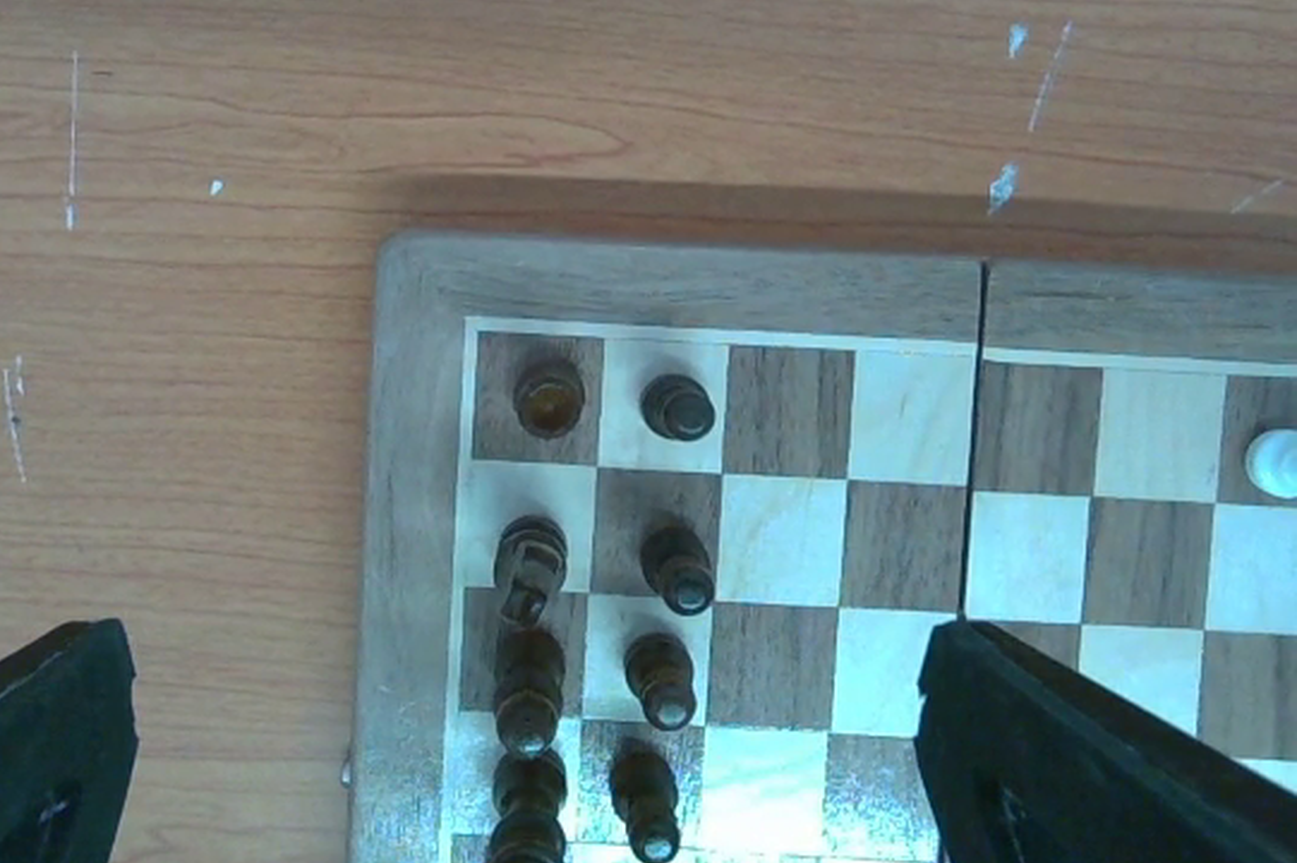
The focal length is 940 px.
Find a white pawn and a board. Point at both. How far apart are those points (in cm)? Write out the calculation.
White pawn: pixel (1274, 451), depth: about 21.4 cm
Board: pixel (852, 375), depth: about 22.0 cm
Difference across the image: about 9.7 cm
Depth difference = 22.0 - 21.4 = 0.6 cm
Straight-line distance = sqrt(difference across the image^2 + depth difference^2) = sqrt(9.7^2 + 0.6^2) = 9.7 cm
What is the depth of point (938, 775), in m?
0.092
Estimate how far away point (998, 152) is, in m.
0.242
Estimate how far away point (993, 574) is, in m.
0.221
